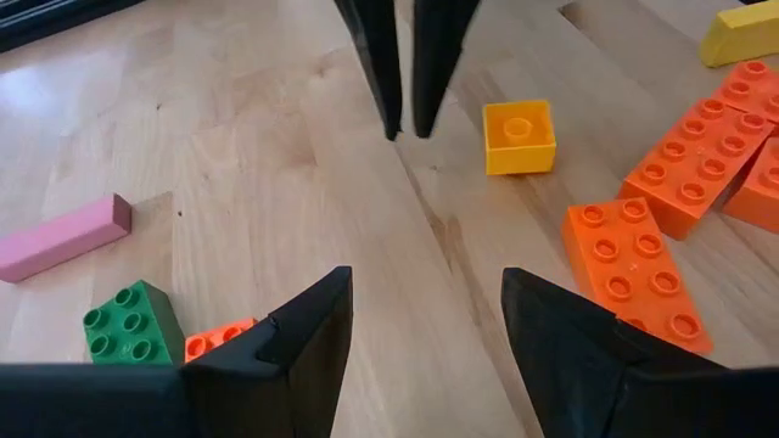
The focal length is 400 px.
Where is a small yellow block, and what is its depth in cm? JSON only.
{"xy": [520, 145], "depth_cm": 19.1}
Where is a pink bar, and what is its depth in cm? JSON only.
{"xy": [41, 247], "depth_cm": 22.4}
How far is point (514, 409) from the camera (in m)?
0.149
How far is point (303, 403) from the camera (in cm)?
6.7
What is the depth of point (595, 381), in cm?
6.5
